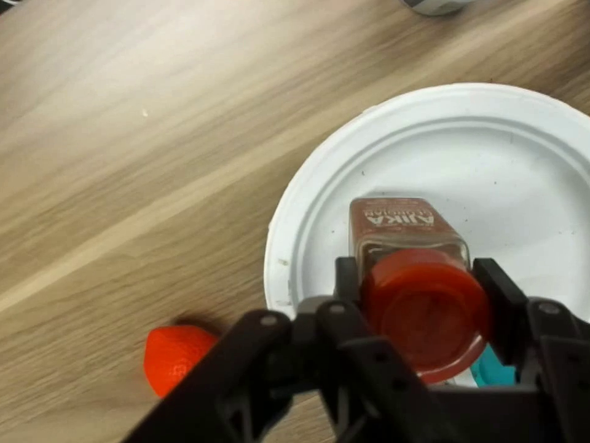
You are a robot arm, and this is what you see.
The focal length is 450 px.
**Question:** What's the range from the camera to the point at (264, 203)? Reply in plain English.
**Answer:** The camera's distance to the point at (264, 203) comes out to 10.4 in.

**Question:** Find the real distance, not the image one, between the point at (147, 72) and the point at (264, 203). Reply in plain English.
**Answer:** The point at (264, 203) lies at a distance from the point at (147, 72) of about 3.6 in.

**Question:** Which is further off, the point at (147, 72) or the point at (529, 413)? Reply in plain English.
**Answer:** Of the point at (147, 72) and the point at (529, 413), the one with the larger depth is the point at (147, 72).

